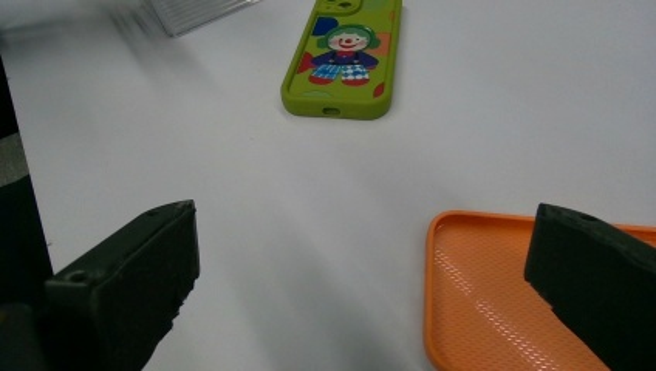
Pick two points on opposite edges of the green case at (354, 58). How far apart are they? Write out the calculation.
True size ≈ 7.3 cm
Endpoints: (296, 52), (393, 62)
Size in pixels = sqrt((393 - 296)^2 + (62 - 52)^2) = 98 px
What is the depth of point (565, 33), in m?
0.25
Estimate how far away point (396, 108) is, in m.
0.23
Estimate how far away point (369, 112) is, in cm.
21.7
